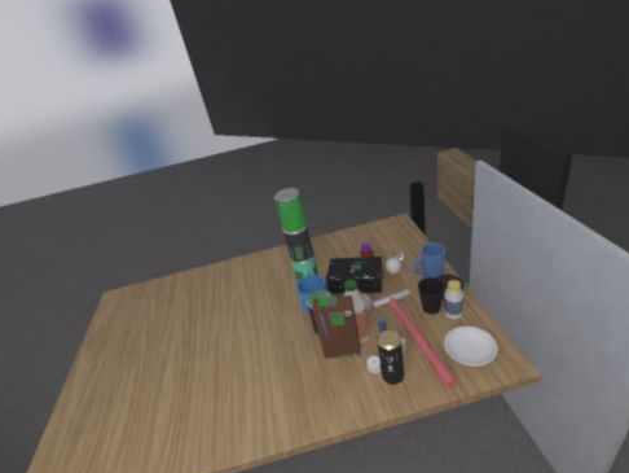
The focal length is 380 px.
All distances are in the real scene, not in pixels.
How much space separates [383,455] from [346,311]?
1.071 meters

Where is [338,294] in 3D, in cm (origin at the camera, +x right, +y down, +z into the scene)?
(7.3, 17.8, 115.2)

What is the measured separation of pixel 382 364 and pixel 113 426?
0.674 metres

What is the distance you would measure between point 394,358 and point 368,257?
1.389ft

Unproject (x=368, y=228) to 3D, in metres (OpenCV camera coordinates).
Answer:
(0.206, -0.026, 1.459)

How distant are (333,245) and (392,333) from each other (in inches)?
23.44

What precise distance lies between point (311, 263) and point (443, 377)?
49.8cm

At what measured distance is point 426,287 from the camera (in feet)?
3.491

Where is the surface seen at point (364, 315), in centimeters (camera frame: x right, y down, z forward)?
(12.7, 20.2, 97.1)

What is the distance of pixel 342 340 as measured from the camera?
3.116ft

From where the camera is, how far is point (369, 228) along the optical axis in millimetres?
1457

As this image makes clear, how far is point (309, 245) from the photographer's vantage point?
3.814ft

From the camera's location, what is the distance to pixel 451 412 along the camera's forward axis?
5.647 feet

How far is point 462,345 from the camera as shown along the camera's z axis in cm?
94.6

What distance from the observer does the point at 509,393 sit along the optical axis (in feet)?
5.485

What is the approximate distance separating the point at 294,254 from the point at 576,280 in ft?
2.658

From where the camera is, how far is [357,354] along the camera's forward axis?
0.976 meters

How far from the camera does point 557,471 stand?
144.7 cm
